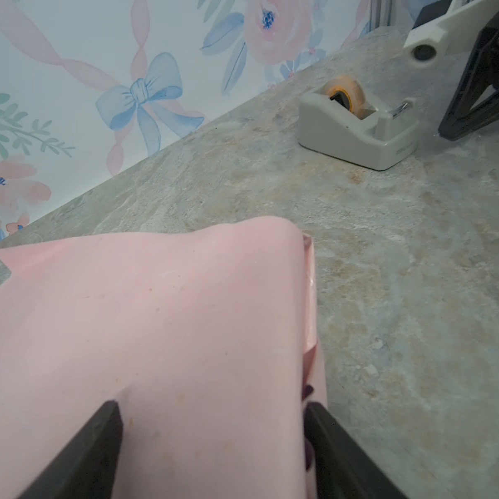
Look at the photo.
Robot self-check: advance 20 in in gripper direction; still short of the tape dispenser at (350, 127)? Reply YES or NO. NO
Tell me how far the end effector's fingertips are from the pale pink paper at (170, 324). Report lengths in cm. 3.8 cm
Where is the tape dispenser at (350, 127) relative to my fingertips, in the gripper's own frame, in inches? 5.4 in to the right; 2.8 in up; 9.2 in forward
